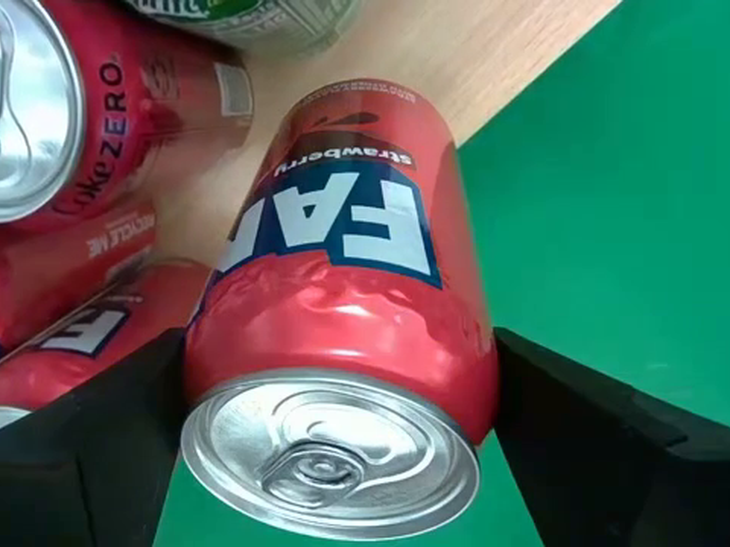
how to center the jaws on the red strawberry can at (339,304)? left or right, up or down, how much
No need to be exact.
0.00 m left; 0.02 m up
